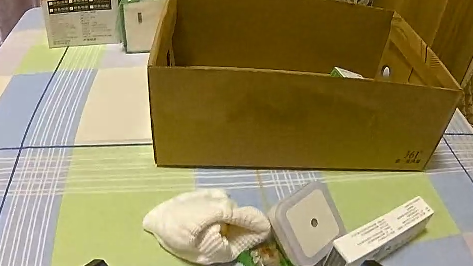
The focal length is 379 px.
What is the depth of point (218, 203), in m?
0.31
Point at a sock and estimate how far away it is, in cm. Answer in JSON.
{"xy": [207, 232], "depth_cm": 30.7}
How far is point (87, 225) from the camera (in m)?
0.35
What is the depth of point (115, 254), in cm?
33.0
